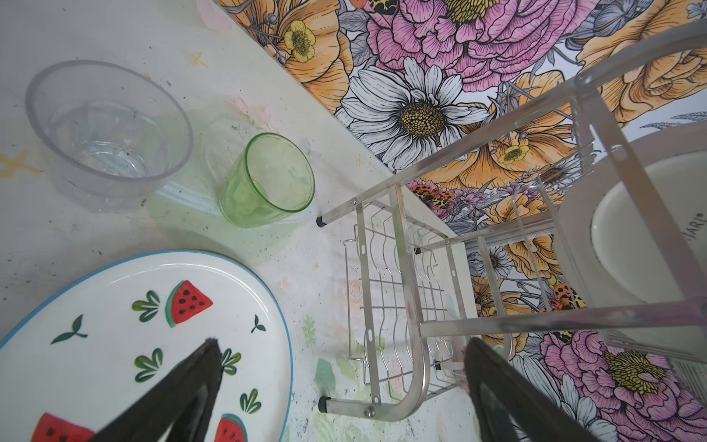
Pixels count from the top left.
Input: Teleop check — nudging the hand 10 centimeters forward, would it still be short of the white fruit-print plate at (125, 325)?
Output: No.
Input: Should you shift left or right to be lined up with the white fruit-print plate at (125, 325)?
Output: left
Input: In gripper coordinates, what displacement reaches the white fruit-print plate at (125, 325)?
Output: 16.5 centimeters to the left, 7.0 centimeters down, 7.4 centimeters forward.
